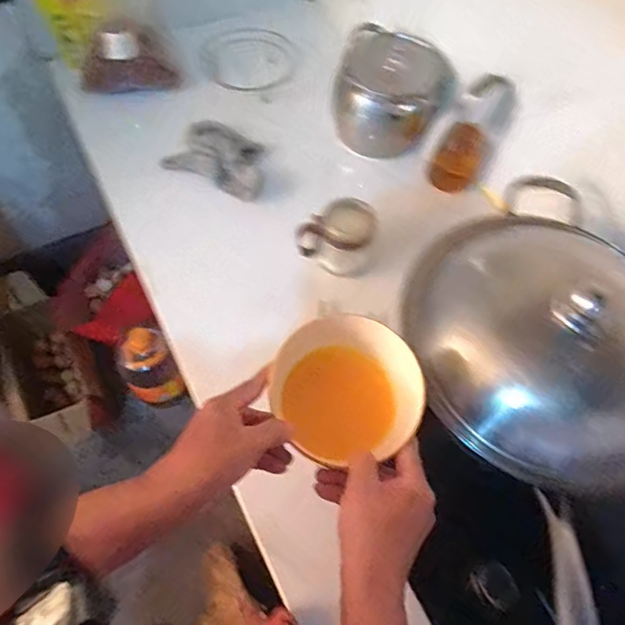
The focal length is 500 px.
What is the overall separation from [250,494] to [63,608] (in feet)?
2.907

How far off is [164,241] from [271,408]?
0.433 meters

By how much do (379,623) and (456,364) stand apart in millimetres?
300

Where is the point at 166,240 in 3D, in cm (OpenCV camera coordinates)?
(-22.9, -11.3, 78.8)

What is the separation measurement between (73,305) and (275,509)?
2.358 ft

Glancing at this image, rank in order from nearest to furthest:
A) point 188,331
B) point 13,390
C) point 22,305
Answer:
point 188,331 < point 13,390 < point 22,305

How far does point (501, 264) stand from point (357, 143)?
410mm

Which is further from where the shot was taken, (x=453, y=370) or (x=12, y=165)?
(x=12, y=165)

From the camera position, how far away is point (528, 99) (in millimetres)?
774

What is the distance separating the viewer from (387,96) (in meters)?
0.789

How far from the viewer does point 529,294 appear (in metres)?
0.585

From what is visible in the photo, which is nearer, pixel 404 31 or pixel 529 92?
pixel 529 92

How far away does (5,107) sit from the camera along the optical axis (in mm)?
972

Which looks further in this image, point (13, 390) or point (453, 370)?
point (13, 390)

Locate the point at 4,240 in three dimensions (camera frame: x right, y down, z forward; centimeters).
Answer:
(-72.2, -16.9, 117.7)

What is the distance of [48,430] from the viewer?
1.119 meters

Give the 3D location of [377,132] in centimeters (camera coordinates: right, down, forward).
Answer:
(11.3, -31.2, 87.0)

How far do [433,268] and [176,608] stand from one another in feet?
3.225

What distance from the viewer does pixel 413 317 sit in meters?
0.564

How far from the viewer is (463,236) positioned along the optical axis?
60.3cm

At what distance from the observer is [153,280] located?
753mm

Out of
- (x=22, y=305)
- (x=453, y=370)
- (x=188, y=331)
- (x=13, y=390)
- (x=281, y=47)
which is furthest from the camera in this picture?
(x=22, y=305)

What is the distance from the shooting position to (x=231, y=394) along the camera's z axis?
1.357 ft
